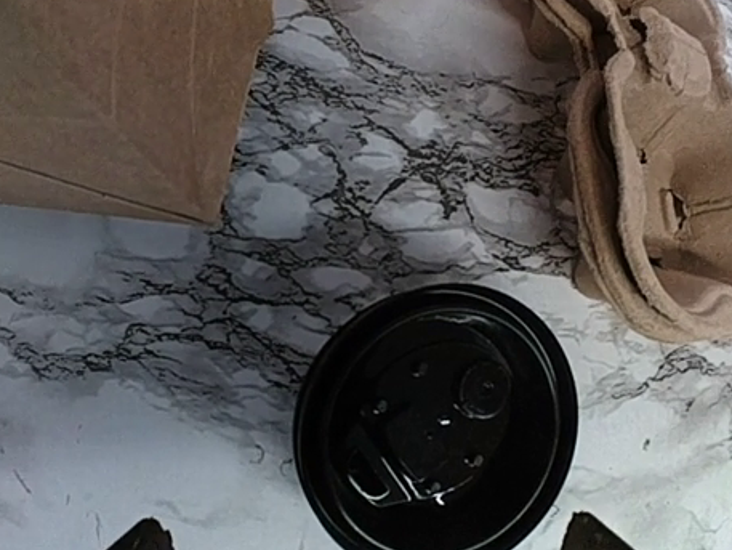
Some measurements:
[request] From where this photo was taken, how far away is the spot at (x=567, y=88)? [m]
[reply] Close to 0.229 m.
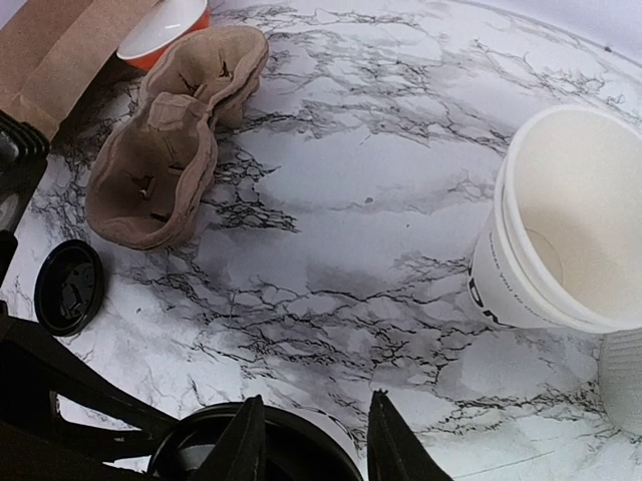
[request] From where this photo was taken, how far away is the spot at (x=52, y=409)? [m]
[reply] Close to 0.099 m.
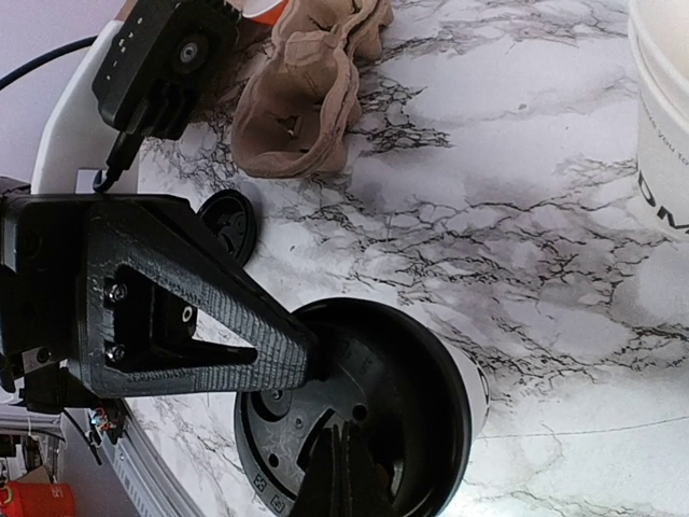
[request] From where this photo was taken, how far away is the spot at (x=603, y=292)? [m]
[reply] Close to 0.160 m.
